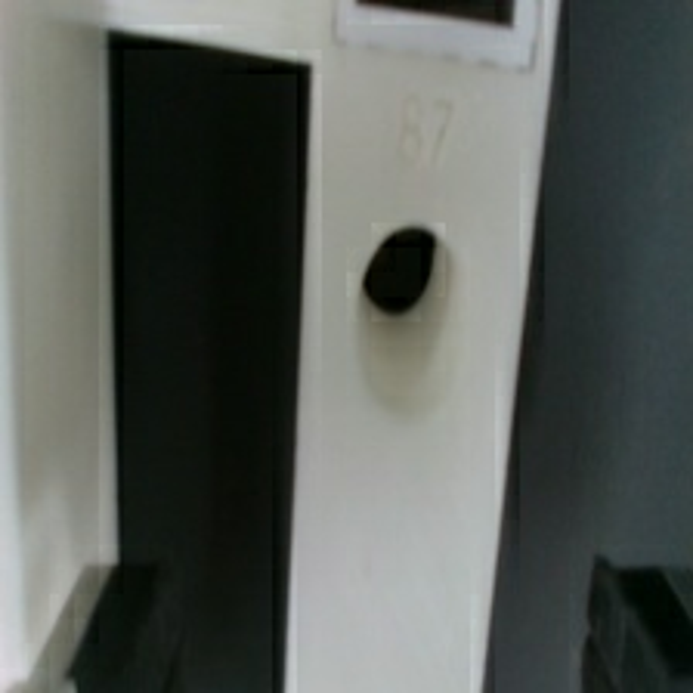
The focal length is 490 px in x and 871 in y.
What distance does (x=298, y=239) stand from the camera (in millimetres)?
95

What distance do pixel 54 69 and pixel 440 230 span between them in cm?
6.1

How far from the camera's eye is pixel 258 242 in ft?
0.313

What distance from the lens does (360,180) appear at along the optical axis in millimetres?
66

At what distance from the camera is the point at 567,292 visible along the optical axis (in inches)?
3.85

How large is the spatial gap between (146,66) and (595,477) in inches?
3.97

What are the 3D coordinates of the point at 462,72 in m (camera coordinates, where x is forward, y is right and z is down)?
(0.064, 0.014, -0.020)

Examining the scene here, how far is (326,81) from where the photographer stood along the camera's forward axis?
64 millimetres

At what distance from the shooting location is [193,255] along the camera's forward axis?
96 mm

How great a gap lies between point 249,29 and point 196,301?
3.9cm

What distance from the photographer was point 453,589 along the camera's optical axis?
0.075 meters

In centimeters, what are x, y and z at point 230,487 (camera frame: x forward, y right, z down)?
(10.3, -2.6, 1.7)

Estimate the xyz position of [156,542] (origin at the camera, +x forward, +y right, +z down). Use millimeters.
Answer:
(105, -42, 24)

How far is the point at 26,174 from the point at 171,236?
0.027 meters

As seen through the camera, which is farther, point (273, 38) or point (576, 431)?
point (576, 431)

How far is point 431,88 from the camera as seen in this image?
0.064 m

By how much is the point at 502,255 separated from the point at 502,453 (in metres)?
0.016

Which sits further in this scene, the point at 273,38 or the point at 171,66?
the point at 171,66

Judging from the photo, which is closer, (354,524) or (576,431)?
(354,524)

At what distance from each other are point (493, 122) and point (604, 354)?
5.1cm

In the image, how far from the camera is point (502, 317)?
2.70 inches
